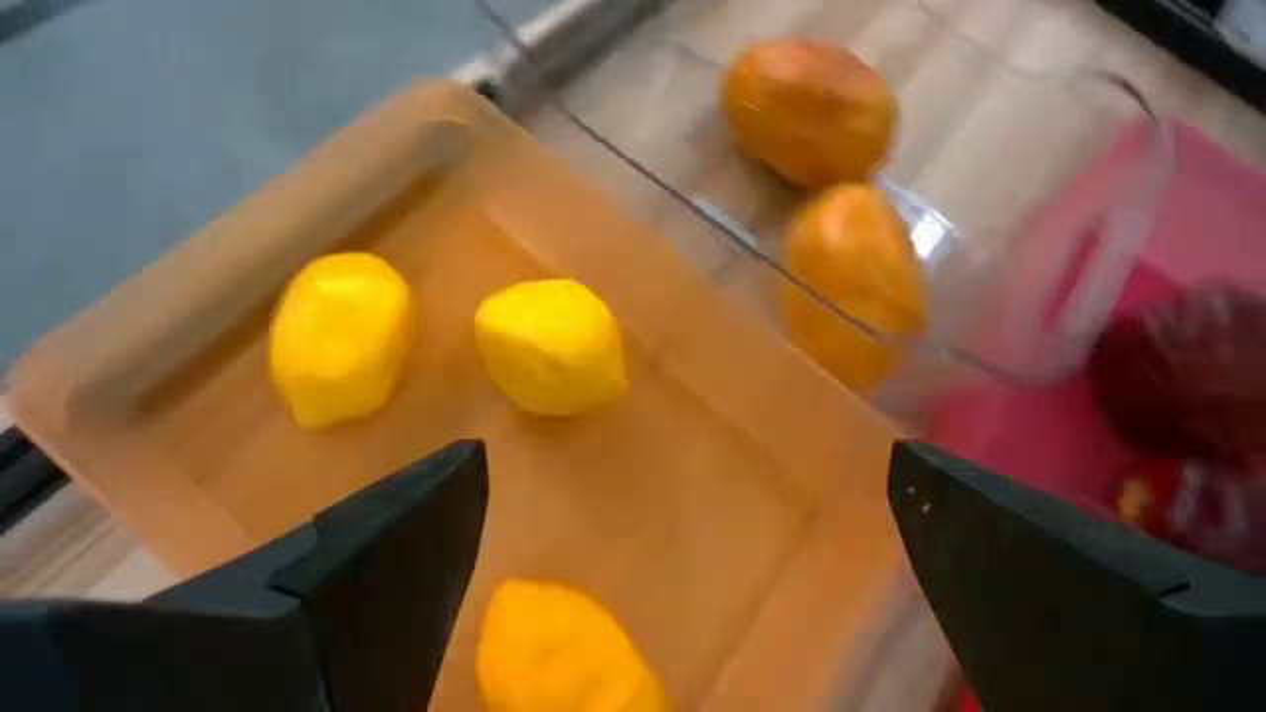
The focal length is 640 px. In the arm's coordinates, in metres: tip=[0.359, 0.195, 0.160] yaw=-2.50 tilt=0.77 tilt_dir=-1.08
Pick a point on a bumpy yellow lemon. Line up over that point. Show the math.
Bumpy yellow lemon: at (546, 329)
Going straight down, the gripper lands at: (606, 571)
Error right in the image ≈ -0.028 m
Error up in the image ≈ 0.082 m
Image right, in the arm's axes = (cos(yaw), sin(yaw)) = (cos(-2.50), sin(-2.50)) = (-0.801, -0.598)
Image up, in the arm's axes = (-sin(yaw), cos(yaw)) = (0.598, -0.801)
Move = error right × image right + error up × image up = -0.028 × (-0.801, -0.598) + 0.082 × (0.598, -0.801) = (0.071, -0.049) m
Goal = tip + move = (0.359, 0.195) + (0.071, -0.049) = (0.430, 0.146) m
Length of the move = √(0.071² + (-0.049)²) = 0.086 m
Lined up before moving (within 0.02 m)? 0.086 ≥ 0.02, so no
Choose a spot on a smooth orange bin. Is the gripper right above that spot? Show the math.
Smooth orange bin: at (687, 503)
Going straight down, the gripper lands at: (606, 571)
Error right in the image ≈ 0.035 m
Error up in the image ≈ 0.029 m
Image right, in the arm's axes = (cos(yaw), sin(yaw)) = (cos(-2.50), sin(-2.50)) = (-0.801, -0.598)
Image up, in the arm's axes = (-sin(yaw), cos(yaw)) = (0.598, -0.801)
Move = error right × image right + error up × image up = 0.035 × (-0.801, -0.598) + 0.029 × (0.598, -0.801) = (-0.011, -0.044) m
Goal = tip + move = (0.359, 0.195) + (-0.011, -0.044) = (0.348, 0.151) m
Length of the move = √((-0.011)² + (-0.044)²) = 0.045 m
Lined up (within 0.02 m)? 0.045 ≥ 0.02, so no
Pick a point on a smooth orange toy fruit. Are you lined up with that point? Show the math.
Smooth orange toy fruit: at (812, 105)
Going straight down, the gripper lands at: (606, 571)
Error right in the image ≈ 0.087 m
Error up in the image ≈ 0.201 m
Image right, in the arm's axes = (cos(yaw), sin(yaw)) = (cos(-2.50), sin(-2.50)) = (-0.801, -0.598)
Image up, in the arm's axes = (-sin(yaw), cos(yaw)) = (0.598, -0.801)
Move = error right × image right + error up × image up = 0.087 × (-0.801, -0.598) + 0.201 × (0.598, -0.801) = (0.051, -0.213) m
Goal = tip + move = (0.359, 0.195) + (0.051, -0.213) = (0.410, -0.018) m
Length of the move = √(0.051² + (-0.213)²) = 0.219 m
Lined up (within 0.02 m)? 0.219 ≥ 0.02, so no
